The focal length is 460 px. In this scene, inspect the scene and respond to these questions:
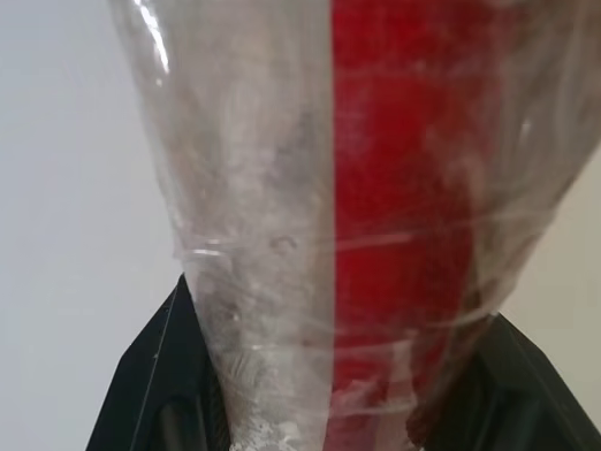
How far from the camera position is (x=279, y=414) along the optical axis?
6.7cm

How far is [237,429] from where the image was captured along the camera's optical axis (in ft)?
0.240

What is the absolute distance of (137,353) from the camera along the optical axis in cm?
6.6

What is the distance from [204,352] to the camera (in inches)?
2.57

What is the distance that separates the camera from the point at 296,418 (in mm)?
67

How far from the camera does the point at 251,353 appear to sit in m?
0.065

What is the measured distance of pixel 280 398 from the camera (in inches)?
2.57

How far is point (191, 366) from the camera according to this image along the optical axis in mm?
63

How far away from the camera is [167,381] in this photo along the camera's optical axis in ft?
0.205

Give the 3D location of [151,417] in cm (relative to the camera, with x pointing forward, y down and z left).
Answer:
(5.9, 2.6, 2.0)
